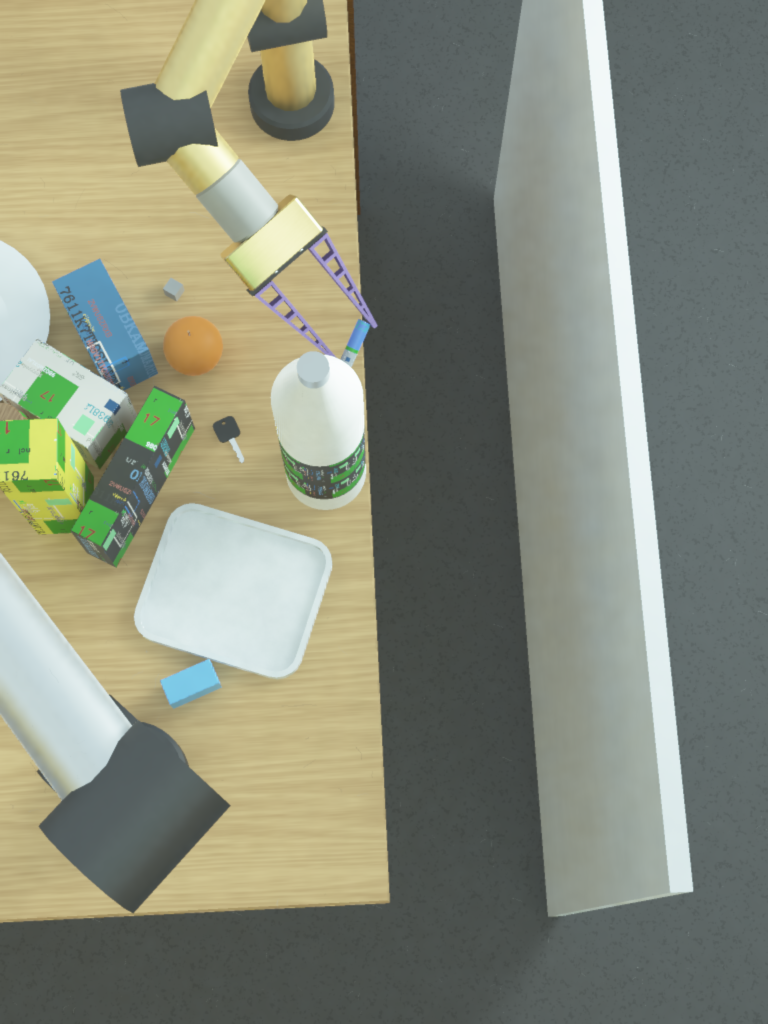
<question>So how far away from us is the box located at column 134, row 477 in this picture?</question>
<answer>I'd say 1.56 meters.</answer>
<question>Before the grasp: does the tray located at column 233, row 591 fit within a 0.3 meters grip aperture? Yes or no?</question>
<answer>yes</answer>
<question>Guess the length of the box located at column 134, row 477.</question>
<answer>Around 0.19 meters long.</answer>
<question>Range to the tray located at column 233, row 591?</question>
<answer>Estimated at 1.62 meters.</answer>
